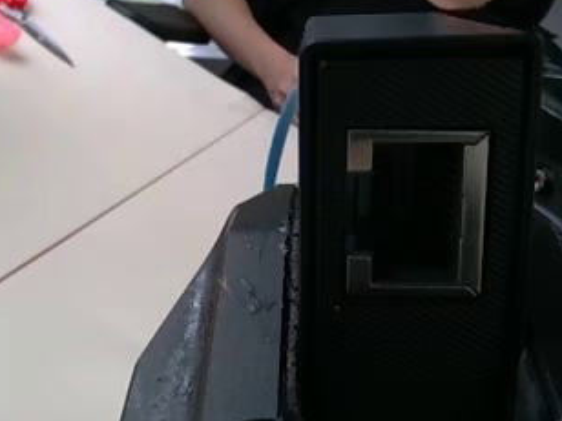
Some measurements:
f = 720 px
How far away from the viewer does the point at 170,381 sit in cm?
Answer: 6.4cm.
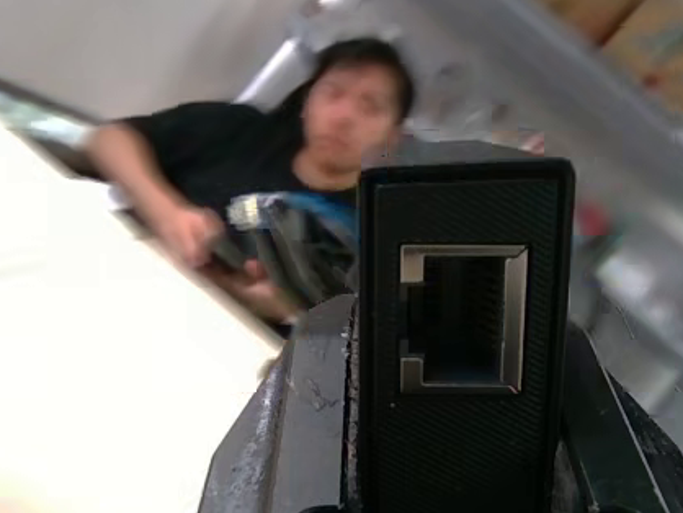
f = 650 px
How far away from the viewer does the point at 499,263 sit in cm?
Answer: 6.4cm.
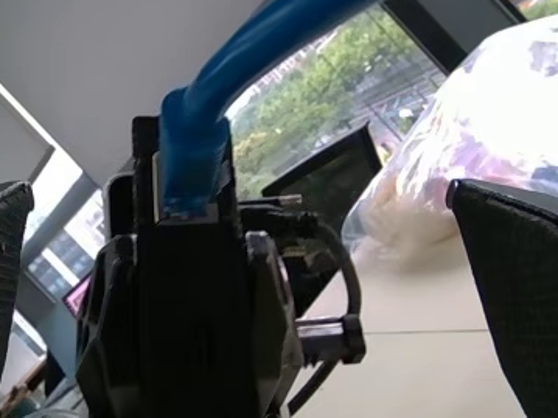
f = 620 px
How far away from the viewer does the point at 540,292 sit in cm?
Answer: 8.4cm.
